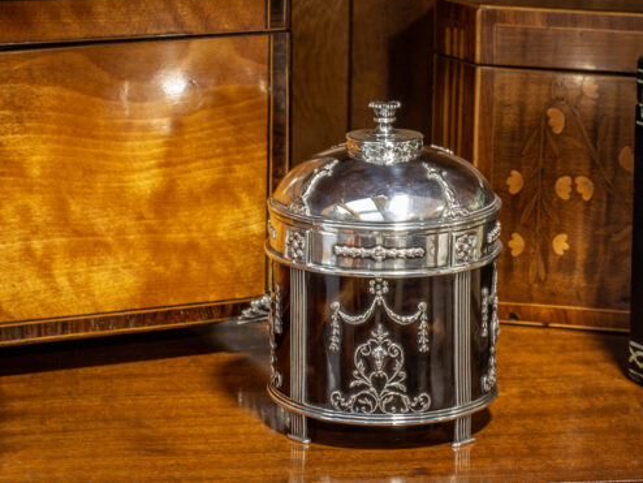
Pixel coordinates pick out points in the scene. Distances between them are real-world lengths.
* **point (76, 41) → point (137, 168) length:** 59 millimetres
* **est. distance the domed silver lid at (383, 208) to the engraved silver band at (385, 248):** 15 millimetres
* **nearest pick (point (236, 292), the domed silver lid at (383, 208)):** The domed silver lid at (383, 208)
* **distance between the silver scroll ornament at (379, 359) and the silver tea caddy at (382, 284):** 29 millimetres
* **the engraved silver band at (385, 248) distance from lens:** 740 millimetres
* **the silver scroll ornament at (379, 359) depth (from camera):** 751 millimetres
